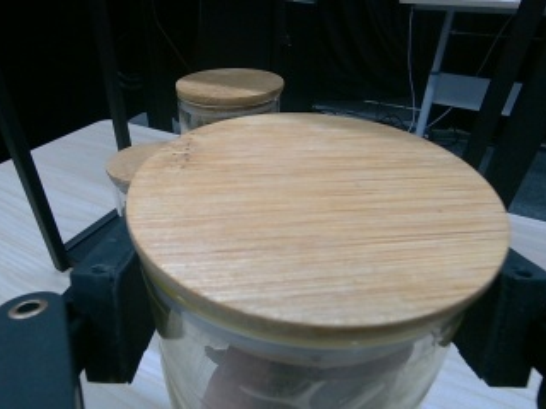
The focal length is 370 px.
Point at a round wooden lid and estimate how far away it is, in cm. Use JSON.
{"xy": [318, 227], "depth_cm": 6.5}
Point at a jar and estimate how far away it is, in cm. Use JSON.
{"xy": [222, 94], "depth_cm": 20.8}
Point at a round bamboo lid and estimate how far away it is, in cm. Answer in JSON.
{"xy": [127, 159], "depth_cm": 28.2}
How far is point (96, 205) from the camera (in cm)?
41.8
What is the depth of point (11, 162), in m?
0.498
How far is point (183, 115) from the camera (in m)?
0.226
